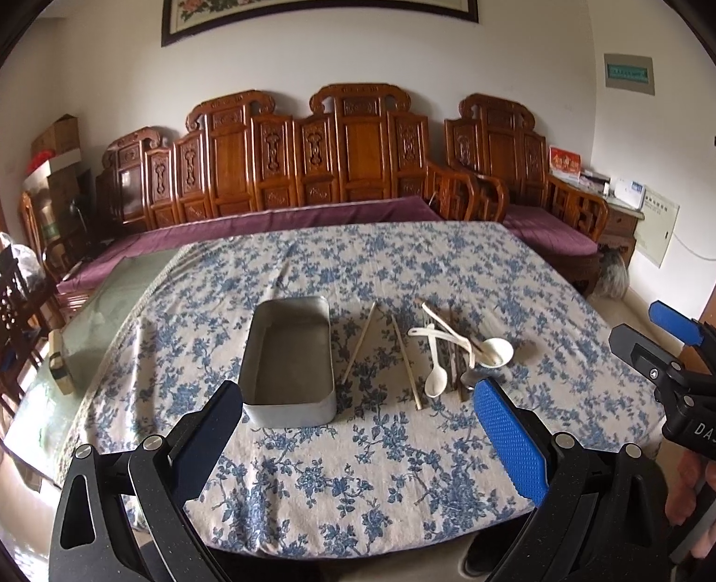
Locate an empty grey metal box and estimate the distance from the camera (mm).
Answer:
(291, 361), 421 mm

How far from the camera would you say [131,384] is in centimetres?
35.4

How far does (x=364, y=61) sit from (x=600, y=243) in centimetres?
156.6

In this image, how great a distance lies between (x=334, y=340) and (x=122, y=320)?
0.52 metres

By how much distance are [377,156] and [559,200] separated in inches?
43.38

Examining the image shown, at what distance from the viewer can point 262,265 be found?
672 mm

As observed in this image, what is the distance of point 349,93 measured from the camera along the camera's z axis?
122.0cm

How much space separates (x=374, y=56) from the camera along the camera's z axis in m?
1.15

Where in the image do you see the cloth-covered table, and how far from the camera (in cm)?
[359, 496], 25.2 cm

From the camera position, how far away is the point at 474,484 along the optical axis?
0.25m

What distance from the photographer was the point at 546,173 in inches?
55.35

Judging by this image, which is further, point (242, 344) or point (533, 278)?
point (533, 278)

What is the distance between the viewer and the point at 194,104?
1.16m

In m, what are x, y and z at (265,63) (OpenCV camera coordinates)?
(-0.490, -1.219, 1.113)

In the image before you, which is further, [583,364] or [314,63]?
[314,63]

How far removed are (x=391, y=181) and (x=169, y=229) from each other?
1.25 m

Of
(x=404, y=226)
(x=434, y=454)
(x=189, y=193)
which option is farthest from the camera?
(x=189, y=193)

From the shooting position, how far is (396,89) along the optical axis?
3.990 feet

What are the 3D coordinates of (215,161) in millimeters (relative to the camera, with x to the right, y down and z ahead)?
(-766, -706, 1299)

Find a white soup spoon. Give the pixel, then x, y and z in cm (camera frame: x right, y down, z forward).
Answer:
[496,352], at (22.0, 9.6, 40.9)
